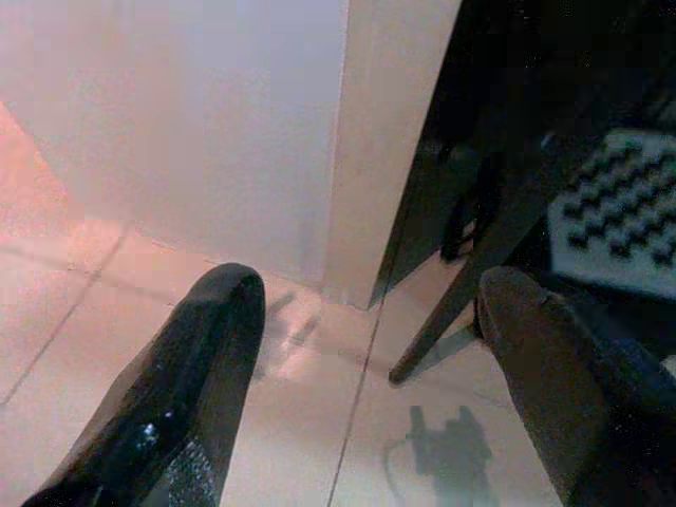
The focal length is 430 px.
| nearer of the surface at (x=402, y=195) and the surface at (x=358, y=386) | The surface at (x=402, y=195) |
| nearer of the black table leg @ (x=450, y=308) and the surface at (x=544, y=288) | The surface at (x=544, y=288) |
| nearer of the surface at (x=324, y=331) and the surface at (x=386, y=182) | The surface at (x=386, y=182) |
